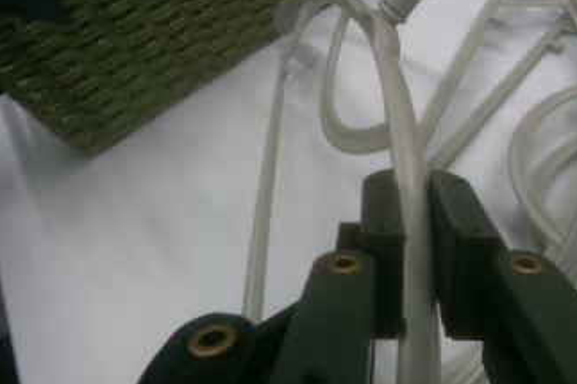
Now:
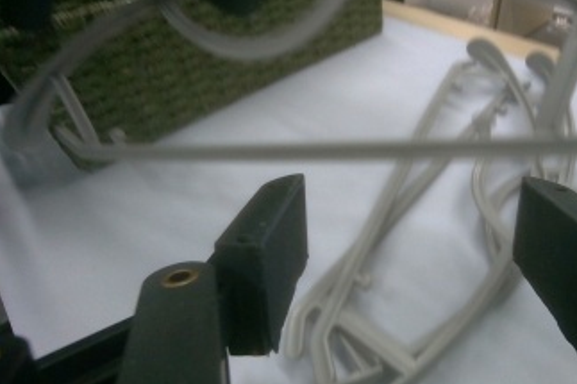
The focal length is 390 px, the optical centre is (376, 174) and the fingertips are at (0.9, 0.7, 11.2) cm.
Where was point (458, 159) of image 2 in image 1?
[494, 121]
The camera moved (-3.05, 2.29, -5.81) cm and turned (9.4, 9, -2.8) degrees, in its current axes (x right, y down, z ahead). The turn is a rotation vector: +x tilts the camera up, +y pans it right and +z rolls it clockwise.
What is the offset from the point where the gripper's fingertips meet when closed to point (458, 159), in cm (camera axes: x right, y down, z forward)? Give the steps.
Same point in image 1: (494, 121)
Lens distortion: small
Without the rotation = (494, 121) rotated by (-9.4, -9, 2.8) degrees = (430, 190)
Parallax in y = 190 - 159 = 31 px
Pixels from centre = 190 - 174 = 16 px
Depth = (focal length * move down - pixels from centre * move ahead) / parallax = (390 * 2.29 - 16 * (-5.81)) / 31 = (893.1 - (-92.96)) / 31 = 986.06 / 31 = 31.8 cm
Right of the camera = (x - centre x) * depth / focal length = (458 - 376) * 31.8 / 390 = 6.7 cm
Down from the camera = (y - centre y) * depth / focal length = (159 - 174) * 31.8 / 390 = -1.2 cm
Offset = (right, down, depth) - fingertips = (6.7, -1.2, 31.8) - (0.9, 0.7, 11.2) = (5.8, -1.9, 20.6) cm
If I closed now, would that point be between the fingertips? no
